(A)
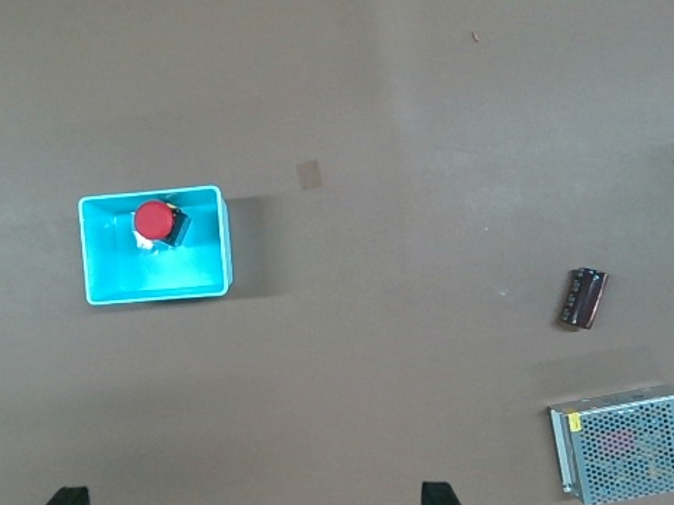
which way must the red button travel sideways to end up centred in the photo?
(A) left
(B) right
(B) right
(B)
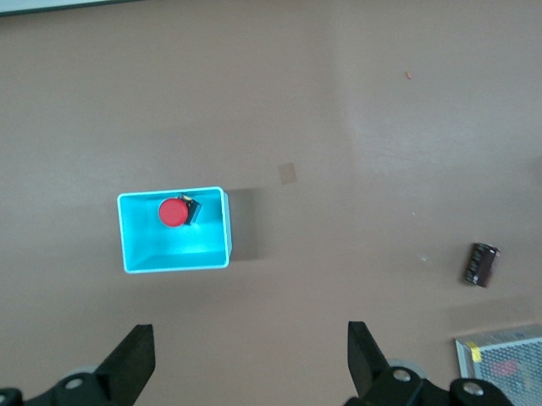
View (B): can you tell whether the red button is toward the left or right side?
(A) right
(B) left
(B) left
